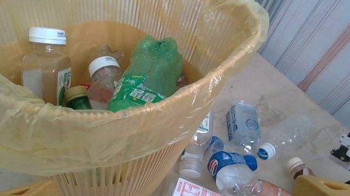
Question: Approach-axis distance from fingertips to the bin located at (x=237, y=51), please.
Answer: 0.109 m

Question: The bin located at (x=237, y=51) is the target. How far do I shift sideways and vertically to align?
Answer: right by 0.049 m / up by 0.029 m

